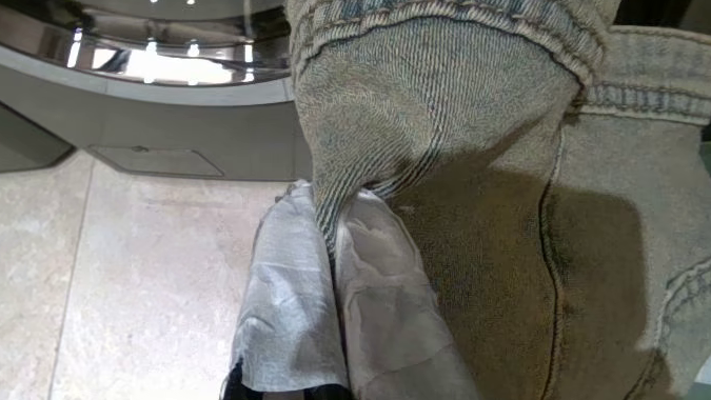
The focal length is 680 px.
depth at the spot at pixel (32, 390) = 95.7cm.
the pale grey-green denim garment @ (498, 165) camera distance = 15.3cm.
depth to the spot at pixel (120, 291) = 97.2cm.
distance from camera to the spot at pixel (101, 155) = 92.0cm.
